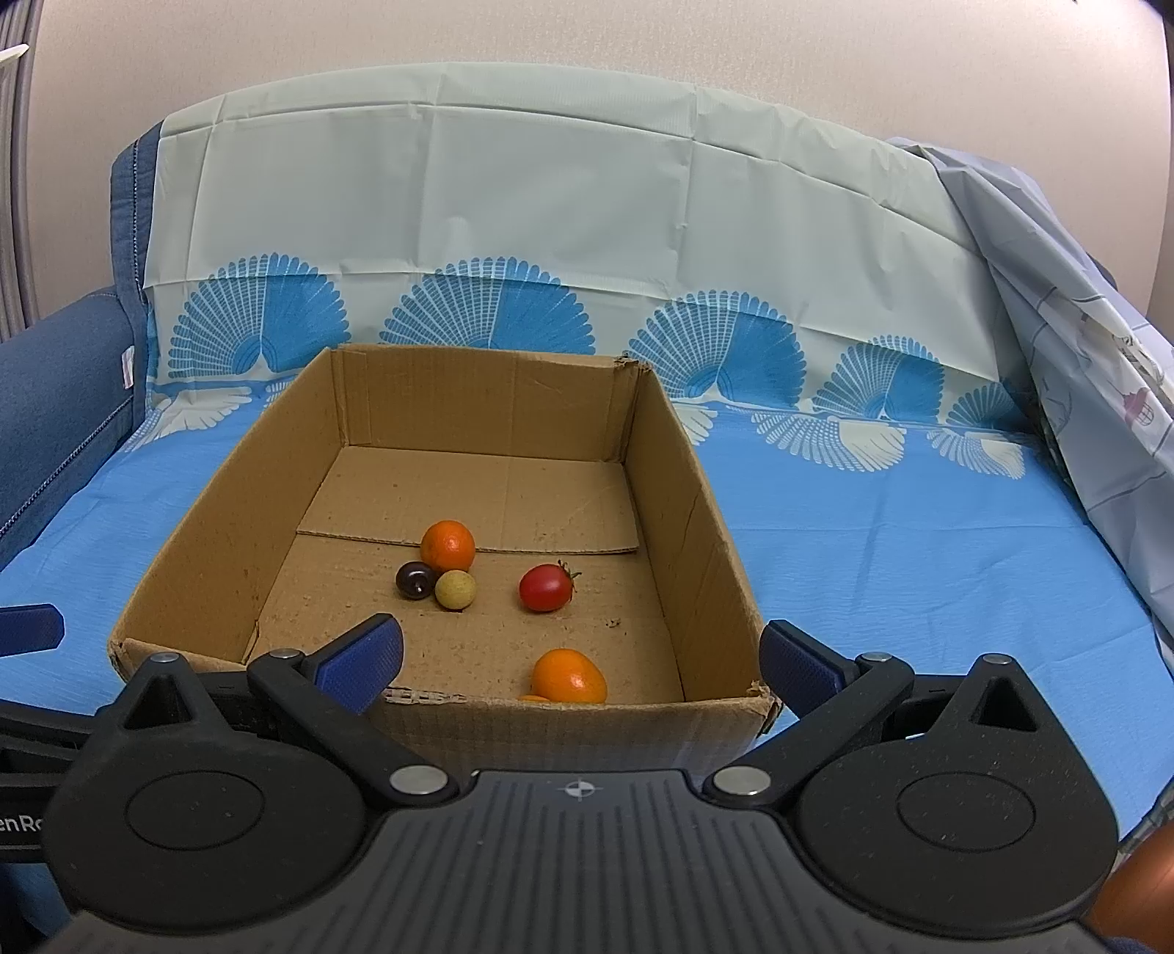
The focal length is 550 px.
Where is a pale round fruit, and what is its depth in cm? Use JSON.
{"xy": [456, 589], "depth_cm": 34.2}
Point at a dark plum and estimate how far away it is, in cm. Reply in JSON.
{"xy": [413, 580], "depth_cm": 34.5}
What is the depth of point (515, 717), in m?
0.179
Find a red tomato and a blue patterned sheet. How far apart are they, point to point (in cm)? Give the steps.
Red tomato: at (545, 588), depth ≈ 34.6 cm
Blue patterned sheet: at (918, 544), depth ≈ 49.3 cm
Offset in the image plane ≈ 37.4 cm
Depth offset = 49.3 - 34.6 = 14.7 cm
Distance = √(offset in the image plane² + depth offset²) = √(37.4² + 14.7²) = 40.2 cm
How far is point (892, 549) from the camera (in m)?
0.482
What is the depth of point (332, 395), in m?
0.450
